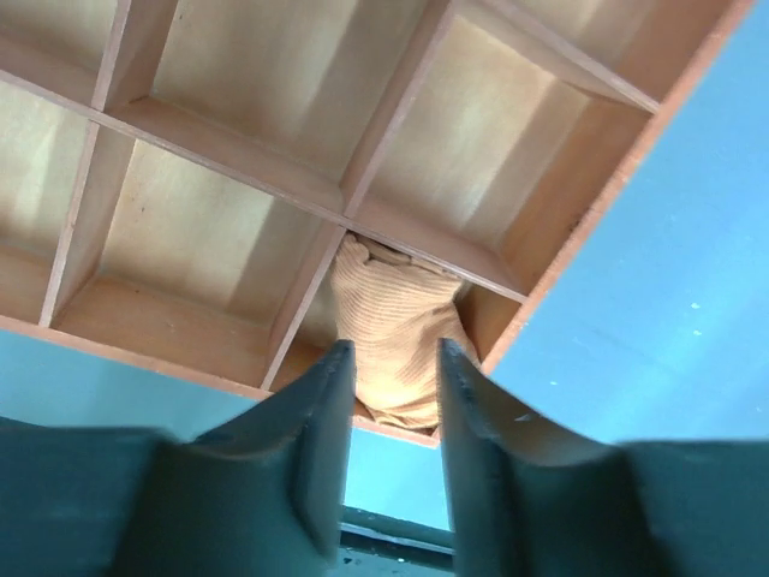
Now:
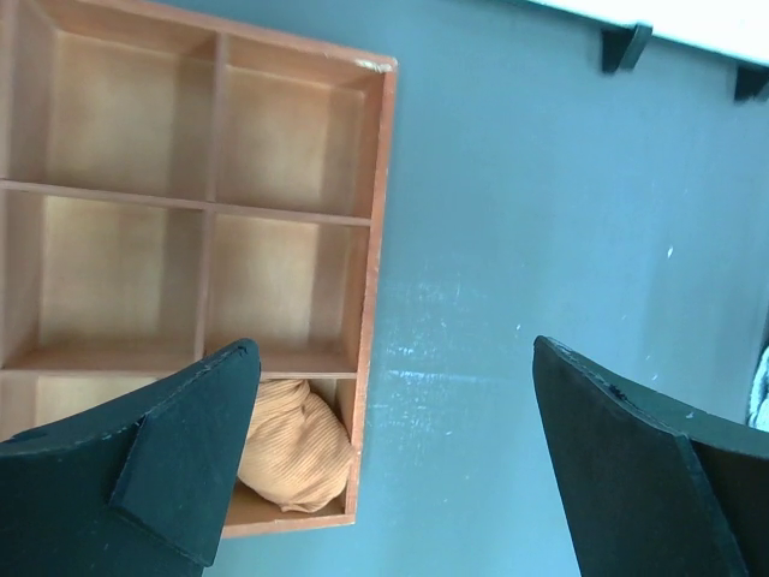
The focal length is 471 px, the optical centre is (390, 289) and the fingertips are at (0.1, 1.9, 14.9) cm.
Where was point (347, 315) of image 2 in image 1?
[533, 215]
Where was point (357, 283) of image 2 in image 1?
[579, 183]
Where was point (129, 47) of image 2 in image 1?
out of view
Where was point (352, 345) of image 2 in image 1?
[531, 259]
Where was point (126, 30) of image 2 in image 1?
out of view
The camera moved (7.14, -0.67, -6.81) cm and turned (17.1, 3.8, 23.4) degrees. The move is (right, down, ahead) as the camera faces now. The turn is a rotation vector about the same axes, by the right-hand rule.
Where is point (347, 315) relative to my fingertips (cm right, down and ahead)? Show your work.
In image 1: (533, 215)
Lens distortion: small
Corrected for the turn = (533, 215) rotated by (-17.1, -3.8, -23.4) degrees = (486, 310)
Shift in x = 486 - 347 = 139 px
Pixels from centre = 486 - 390 = 96 px
Depth = (focal length · move right - pixels from centre · move ahead) / shift = (471 · 7.14 - 96 · (-6.81)) / 139 = (3362.94 - (-653.76)) / 139 = 4016.7 / 139 = 28.9 cm
Right of the camera = (x - centre x) · depth / focal length = (347 - 390) · 28.9 / 471 = -2.6 cm
Down from the camera = (y - centre y) · depth / focal length = (315 - 289) · 28.9 / 471 = 1.6 cm
From the fingertips = (right, down, depth) - fingertips = (-2.6, 1.6, 28.9) - (0.1, 1.9, 14.9) = (-2.7, -0.3, 14.0) cm
Between the fingers? no
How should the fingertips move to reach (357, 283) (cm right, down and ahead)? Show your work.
In image 1: (579, 183)
Lens distortion: small
Corrected for the turn = (579, 183) rotated by (-17.1, -3.8, -23.4) degrees = (511, 266)
Shift in x = 511 - 357 = 154 px
Pixels from centre = 511 - 390 = 121 px
Depth = (focal length · move right - pixels from centre · move ahead) / shift = (471 · 7.14 - 121 · (-6.81)) / 154 = (3362.94 - (-824.01)) / 154 = 4186.95 / 154 = 27.2 cm
Right of the camera = (x - centre x) · depth / focal length = (357 - 390) · 27.2 / 471 = -1.9 cm
Down from the camera = (y - centre y) · depth / focal length = (283 - 289) · 27.2 / 471 = -0.3 cm
From the fingertips = (right, down, depth) - fingertips = (-1.9, -0.3, 27.2) - (0.1, 1.9, 14.9) = (-2.0, -2.2, 12.3) cm
Between the fingers? no
